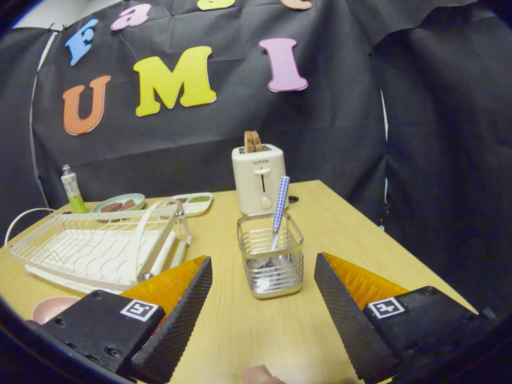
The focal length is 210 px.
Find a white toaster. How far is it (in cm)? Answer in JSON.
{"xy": [259, 170], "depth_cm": 45.0}
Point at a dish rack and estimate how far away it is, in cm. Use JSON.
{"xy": [116, 248], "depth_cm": 33.2}
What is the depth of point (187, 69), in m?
0.69
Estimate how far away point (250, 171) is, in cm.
45.3
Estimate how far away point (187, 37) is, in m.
0.65
